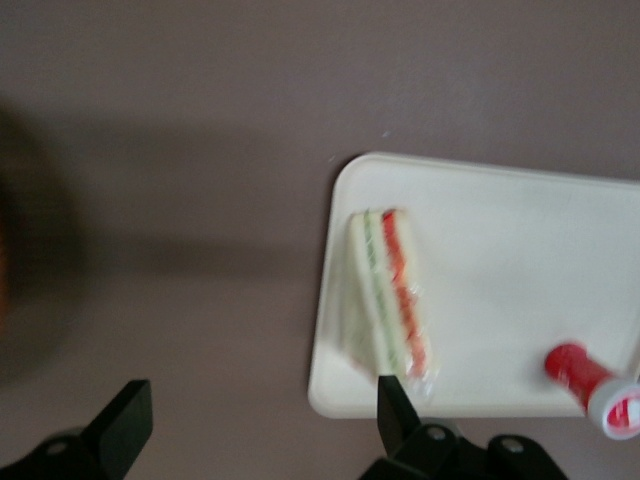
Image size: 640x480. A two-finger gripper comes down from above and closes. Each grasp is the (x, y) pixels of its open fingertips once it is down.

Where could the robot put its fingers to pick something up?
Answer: [[340, 315], [446, 310]]

